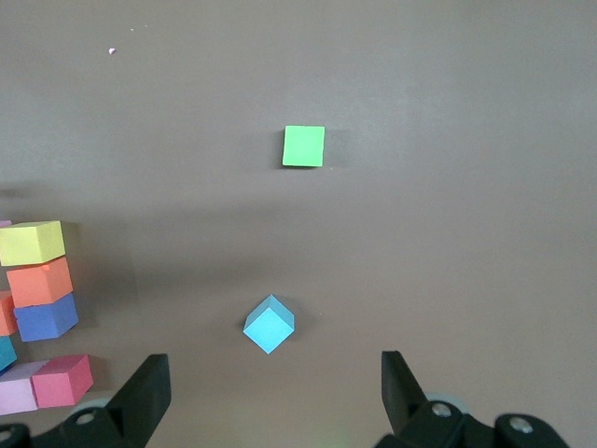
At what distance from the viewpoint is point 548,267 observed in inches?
25.26

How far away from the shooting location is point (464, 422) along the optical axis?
0.099 metres

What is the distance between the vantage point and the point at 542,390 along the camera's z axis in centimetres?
68.6

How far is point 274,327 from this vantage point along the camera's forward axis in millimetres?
590

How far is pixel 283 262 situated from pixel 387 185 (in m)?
0.222

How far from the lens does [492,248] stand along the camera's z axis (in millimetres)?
633

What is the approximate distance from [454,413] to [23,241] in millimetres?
644

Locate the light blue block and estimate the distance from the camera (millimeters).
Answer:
(270, 325), 589 millimeters

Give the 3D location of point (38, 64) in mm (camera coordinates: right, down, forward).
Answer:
(-411, -252, 562)

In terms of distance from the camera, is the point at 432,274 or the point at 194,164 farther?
the point at 432,274

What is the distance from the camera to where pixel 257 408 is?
67.8cm

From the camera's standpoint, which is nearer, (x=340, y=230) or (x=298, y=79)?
(x=298, y=79)

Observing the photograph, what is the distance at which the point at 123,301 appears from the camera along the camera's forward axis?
25.00 inches

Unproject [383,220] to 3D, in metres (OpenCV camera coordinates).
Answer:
(0.143, -0.008, 0.620)

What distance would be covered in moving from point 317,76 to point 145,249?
0.409 meters

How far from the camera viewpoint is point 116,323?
0.642 metres

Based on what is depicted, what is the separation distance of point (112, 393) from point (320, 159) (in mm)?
575
